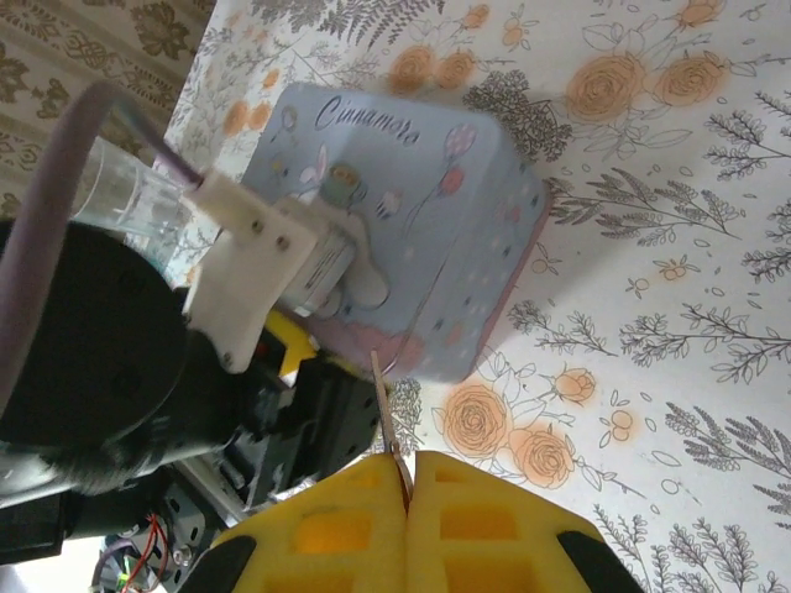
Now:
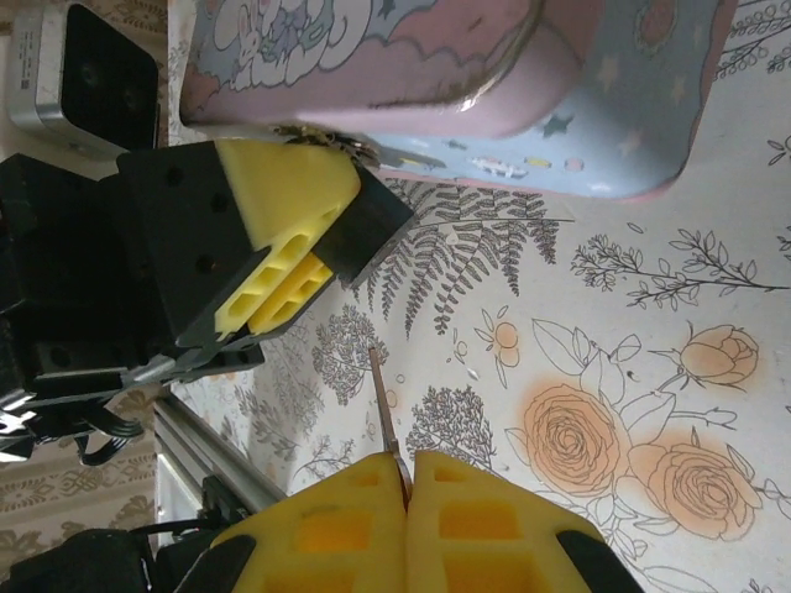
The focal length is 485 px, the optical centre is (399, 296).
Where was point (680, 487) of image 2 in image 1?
[534, 456]
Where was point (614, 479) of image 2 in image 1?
[496, 449]
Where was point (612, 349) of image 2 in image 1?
[518, 369]
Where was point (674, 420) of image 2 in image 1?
[541, 417]
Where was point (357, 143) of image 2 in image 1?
moved
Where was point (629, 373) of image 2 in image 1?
[524, 385]
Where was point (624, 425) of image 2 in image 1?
[512, 416]
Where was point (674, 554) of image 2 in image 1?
hidden
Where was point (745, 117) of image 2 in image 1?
[621, 263]
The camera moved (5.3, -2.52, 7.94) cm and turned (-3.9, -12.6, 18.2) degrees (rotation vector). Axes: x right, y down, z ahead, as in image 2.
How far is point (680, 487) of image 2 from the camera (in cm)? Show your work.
Same point in image 1: (534, 456)
Lens distortion: small
Without the rotation = (534, 456) rotated by (3.9, 12.6, -18.2) degrees = (697, 363)
Shift in y = 363 - 487 = -124 px
Pixels from centre = 363 - 296 = 67 px
Depth = (focal length * move down - pixels from centre * move ahead) / shift = (485 * (-2.52) - 67 * 7.94) / (-124) = (-1222.2 - 531.98) / (-124) = -1754.18 / (-124) = 14.1 cm
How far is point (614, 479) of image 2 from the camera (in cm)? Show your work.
Same point in image 1: (496, 449)
Lens distortion: small
Without the rotation = (496, 449) rotated by (3.9, 12.6, -18.2) degrees = (652, 367)
Shift in y = 367 - 479 = -112 px
Pixels from centre = 367 - 296 = 71 px
Depth = (focal length * move down - pixels from centre * move ahead) / shift = (485 * (-2.52) - 71 * 7.94) / (-112) = (-1222.2 - 563.74) / (-112) = -1785.94 / (-112) = 15.9 cm
